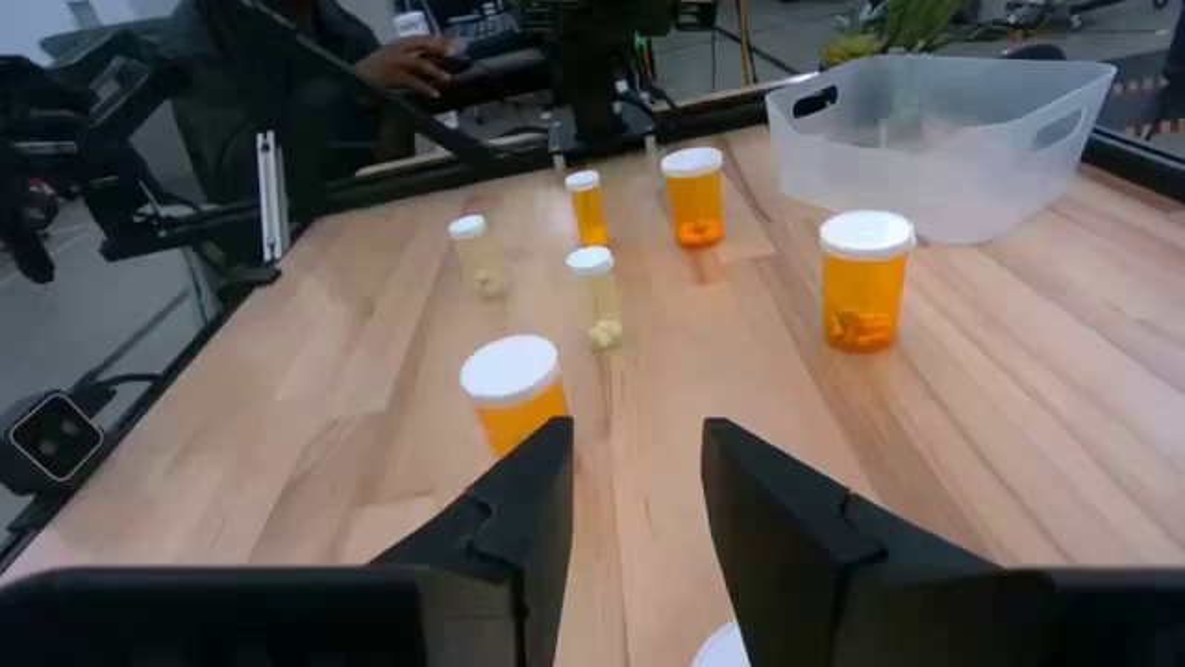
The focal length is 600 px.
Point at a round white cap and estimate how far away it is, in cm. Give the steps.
Position in the image: (689, 163)
Endpoints: (661, 163), (721, 163)
Size in pixels = 721 - 661 = 60 px
Real size: about 4.4 cm
Depth = focal length * real size / size in pixels = 600 * 4.4 / 60 = 44.0 cm
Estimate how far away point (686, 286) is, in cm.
42.6
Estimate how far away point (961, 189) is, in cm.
38.0
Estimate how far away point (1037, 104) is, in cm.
43.6
